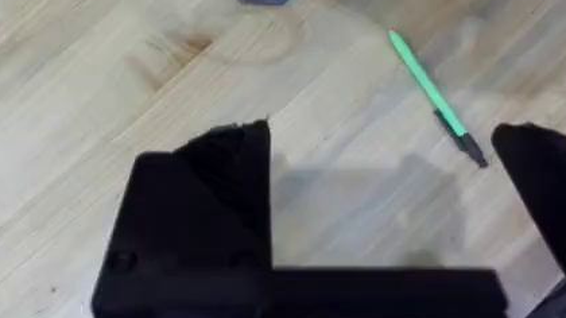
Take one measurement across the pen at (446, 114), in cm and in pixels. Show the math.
Physical size ≈ 14.4 cm
Opposite edges: (389, 31), (482, 166)
Size in the image = √((482 - 389)² + (166 - 31)²) = 164 px
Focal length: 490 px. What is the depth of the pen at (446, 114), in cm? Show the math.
Depth = focal length · physical size / size in the image = 490 · 14.4 / 164 = 43.0 cm
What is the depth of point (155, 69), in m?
0.46
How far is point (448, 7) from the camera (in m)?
0.46
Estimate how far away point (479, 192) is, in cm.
42.9
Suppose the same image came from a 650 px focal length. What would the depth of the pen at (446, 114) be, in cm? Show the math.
Depth = focal length · physical size / size in the image = 650 · 14.4 / 164 = 57.1 cm
